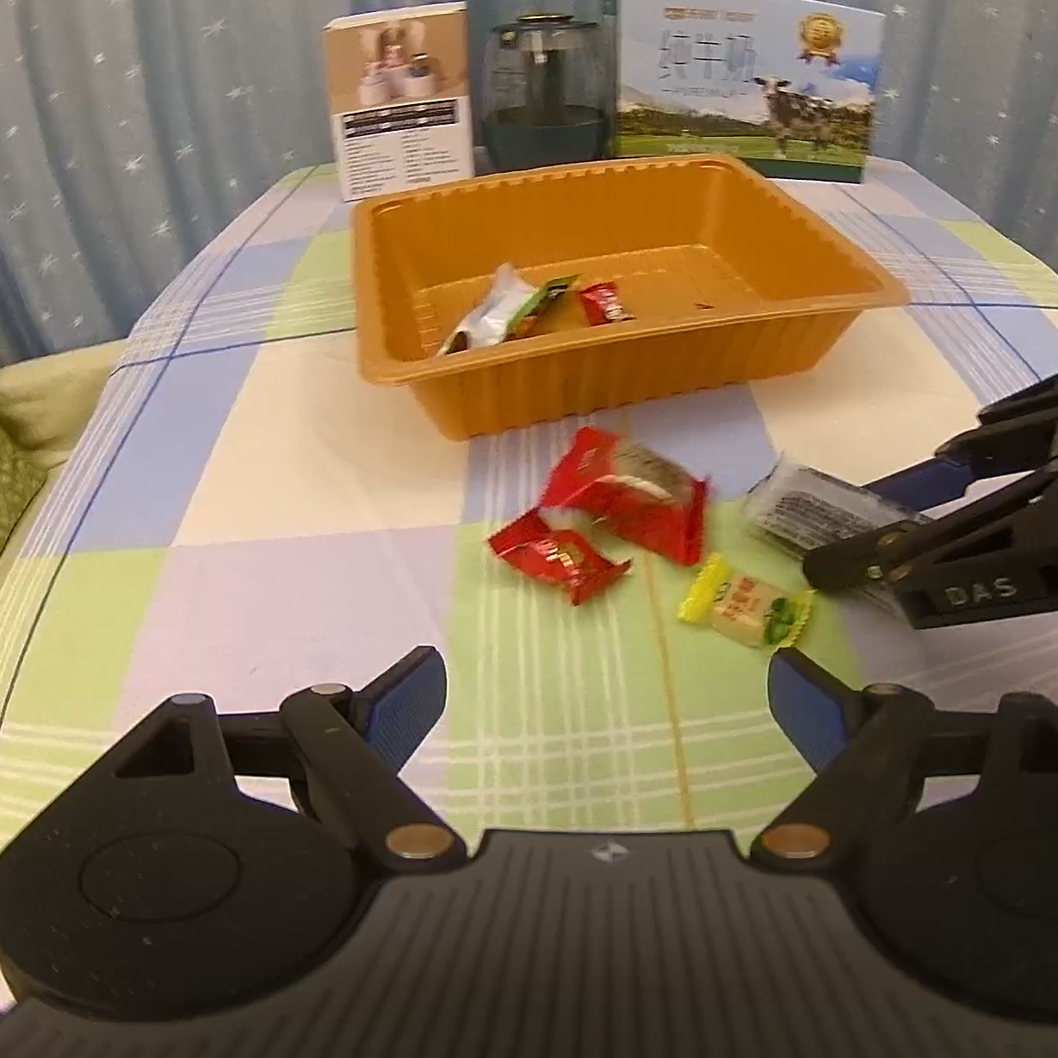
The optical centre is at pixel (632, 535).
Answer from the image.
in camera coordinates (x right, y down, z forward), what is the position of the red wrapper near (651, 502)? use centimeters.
[1.6, 0.1, 24.3]
